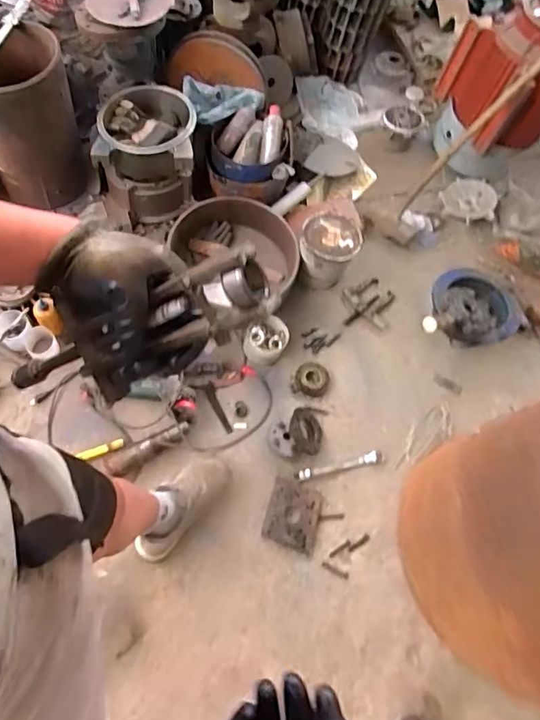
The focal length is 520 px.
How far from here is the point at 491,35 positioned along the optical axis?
1.69 metres

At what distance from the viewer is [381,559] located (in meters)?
1.59

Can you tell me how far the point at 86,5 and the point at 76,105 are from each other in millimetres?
362

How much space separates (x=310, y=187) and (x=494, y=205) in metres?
0.63

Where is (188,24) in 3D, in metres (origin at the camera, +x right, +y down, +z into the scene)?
(-0.300, -1.286, 1.727)

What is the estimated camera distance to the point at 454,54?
1.91 m

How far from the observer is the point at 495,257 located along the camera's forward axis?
194.4 cm

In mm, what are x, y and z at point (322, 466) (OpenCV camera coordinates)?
(123, 269, 1611)

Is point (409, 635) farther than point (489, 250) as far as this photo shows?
No

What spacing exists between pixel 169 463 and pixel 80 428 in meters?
0.28

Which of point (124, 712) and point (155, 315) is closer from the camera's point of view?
point (155, 315)

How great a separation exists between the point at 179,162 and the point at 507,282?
1.19 metres

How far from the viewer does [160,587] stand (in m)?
1.44

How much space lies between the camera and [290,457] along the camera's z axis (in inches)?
61.78

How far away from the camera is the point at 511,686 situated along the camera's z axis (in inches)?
50.14

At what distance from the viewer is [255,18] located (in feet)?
5.41

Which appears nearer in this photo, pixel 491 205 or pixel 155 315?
pixel 155 315

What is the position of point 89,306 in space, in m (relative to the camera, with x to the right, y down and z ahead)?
(-0.166, -0.051, 0.451)

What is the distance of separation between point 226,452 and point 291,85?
1.35m

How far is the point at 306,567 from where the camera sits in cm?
151.9

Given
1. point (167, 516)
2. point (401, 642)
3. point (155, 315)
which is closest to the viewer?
point (155, 315)

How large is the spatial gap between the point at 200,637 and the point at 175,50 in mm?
1880

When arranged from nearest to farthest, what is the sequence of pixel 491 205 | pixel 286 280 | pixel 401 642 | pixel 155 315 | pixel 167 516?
pixel 155 315
pixel 167 516
pixel 401 642
pixel 286 280
pixel 491 205
